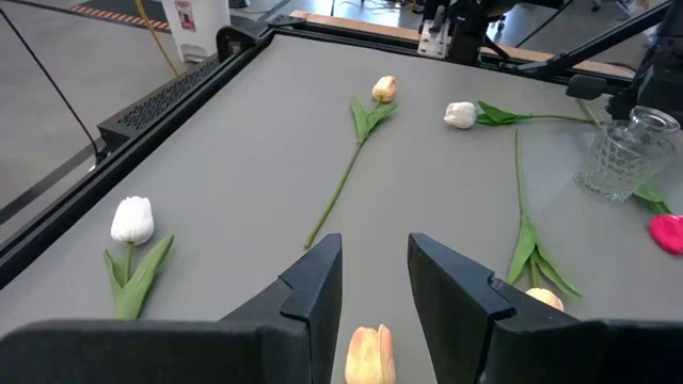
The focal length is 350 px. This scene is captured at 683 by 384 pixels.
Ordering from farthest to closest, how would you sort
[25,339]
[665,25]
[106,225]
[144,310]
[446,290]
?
[665,25], [106,225], [144,310], [446,290], [25,339]

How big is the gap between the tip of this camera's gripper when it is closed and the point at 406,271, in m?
0.222

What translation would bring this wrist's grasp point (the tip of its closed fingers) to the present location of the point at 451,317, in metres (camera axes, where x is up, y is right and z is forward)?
(-0.007, 0.013, -0.036)

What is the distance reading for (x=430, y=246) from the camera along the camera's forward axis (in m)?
0.093

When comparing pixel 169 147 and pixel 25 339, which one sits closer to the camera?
pixel 25 339

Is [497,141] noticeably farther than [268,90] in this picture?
No

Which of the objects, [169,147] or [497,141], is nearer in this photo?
[169,147]

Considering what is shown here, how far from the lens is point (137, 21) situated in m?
2.708

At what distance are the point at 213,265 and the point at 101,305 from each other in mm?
89

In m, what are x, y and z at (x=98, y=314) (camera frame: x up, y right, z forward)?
(-0.094, -0.195, 0.271)

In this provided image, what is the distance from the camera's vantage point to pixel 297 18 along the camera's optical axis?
2.299ft

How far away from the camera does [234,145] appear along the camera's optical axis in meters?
0.429

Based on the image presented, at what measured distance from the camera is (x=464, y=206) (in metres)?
0.385

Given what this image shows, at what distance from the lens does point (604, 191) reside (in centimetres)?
40.6

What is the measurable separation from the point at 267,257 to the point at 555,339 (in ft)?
0.970

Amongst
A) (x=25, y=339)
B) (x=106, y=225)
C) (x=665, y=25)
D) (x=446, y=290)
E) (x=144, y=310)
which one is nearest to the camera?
(x=25, y=339)

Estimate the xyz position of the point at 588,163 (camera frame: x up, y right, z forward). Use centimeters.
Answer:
(3.8, 29.0, 40.6)

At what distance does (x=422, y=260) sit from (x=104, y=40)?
3.152m

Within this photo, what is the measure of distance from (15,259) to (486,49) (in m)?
0.743

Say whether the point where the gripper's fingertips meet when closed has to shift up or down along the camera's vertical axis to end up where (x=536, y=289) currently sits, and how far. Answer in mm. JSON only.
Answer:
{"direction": "down", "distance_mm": 61}

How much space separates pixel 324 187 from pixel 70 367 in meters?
0.355

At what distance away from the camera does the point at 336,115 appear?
1.607 feet

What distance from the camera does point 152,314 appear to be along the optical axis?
0.902 feet

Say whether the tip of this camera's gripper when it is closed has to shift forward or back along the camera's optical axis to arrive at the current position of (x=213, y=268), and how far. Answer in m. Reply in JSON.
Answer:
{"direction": "forward", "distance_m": 0.199}

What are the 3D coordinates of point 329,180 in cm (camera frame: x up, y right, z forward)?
(1.7, -1.7, 39.7)

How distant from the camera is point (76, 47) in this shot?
2.351 meters

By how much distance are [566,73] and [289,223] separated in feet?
1.881
